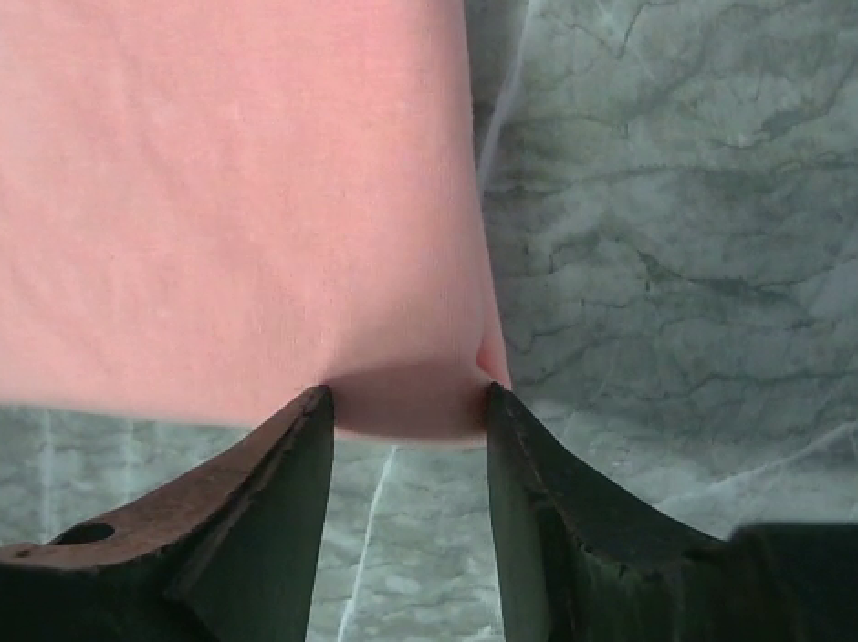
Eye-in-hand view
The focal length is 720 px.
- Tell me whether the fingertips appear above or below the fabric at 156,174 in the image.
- Below.
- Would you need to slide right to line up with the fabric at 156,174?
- No.
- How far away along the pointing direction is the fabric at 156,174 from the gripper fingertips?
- 4.1 centimeters.
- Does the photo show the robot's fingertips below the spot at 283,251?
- Yes.
